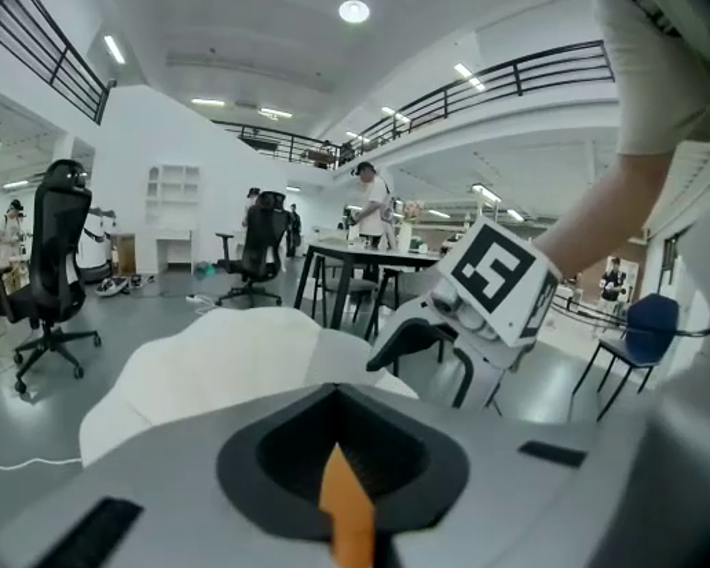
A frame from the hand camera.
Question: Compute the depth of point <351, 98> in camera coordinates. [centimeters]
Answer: around 507 centimeters

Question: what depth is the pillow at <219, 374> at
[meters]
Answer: around 0.54 meters

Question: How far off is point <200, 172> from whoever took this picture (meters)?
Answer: around 2.92 meters

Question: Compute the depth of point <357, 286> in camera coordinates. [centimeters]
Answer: around 162 centimeters

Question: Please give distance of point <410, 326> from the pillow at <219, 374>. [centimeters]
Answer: around 61 centimeters

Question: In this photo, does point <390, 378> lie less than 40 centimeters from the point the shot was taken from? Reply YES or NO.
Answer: NO

